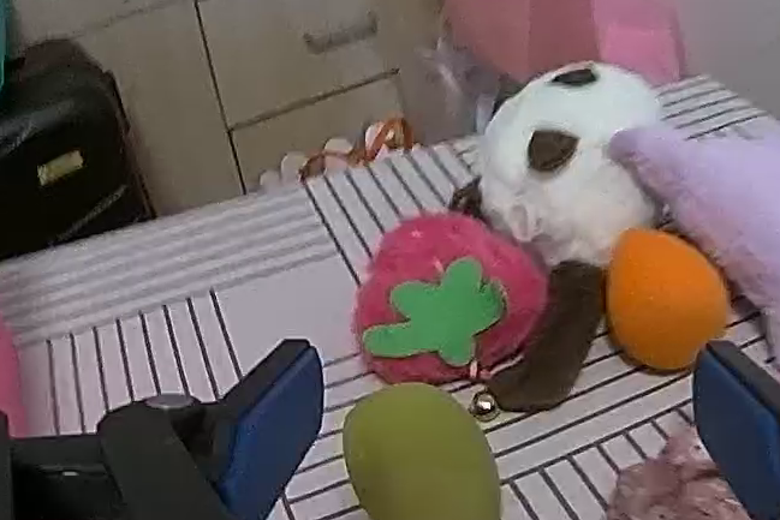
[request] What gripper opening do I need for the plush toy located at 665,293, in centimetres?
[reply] 4.1 centimetres, roughly.
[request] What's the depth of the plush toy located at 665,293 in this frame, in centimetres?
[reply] The depth is 28.4 centimetres.
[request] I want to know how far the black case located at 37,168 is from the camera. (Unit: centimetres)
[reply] Depth: 77.3 centimetres.
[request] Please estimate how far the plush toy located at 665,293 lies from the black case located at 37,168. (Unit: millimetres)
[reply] Somewhere around 694 millimetres.
